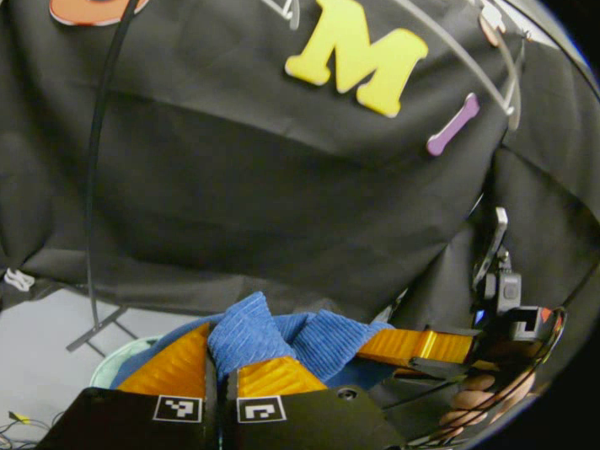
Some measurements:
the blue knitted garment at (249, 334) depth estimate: 0.112 meters
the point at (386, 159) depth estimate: 0.749 meters
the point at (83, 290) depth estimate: 0.827 meters
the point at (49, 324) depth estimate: 0.617 meters
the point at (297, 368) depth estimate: 0.098 meters
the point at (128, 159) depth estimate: 0.534 meters
